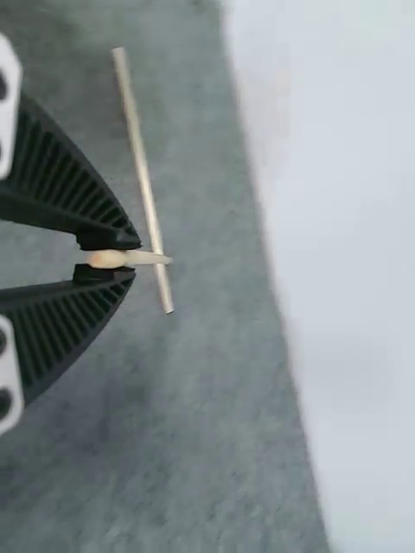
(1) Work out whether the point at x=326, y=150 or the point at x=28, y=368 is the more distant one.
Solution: The point at x=326, y=150.
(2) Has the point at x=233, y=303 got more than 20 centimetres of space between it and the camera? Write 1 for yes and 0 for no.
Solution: 1
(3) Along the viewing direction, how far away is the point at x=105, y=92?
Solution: 29.0 centimetres.
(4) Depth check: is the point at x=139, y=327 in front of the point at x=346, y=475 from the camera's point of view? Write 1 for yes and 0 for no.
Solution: 1
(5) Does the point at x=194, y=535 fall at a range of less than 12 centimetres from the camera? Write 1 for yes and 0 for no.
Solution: 0
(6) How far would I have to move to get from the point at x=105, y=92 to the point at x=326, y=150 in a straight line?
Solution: 17.1 centimetres.
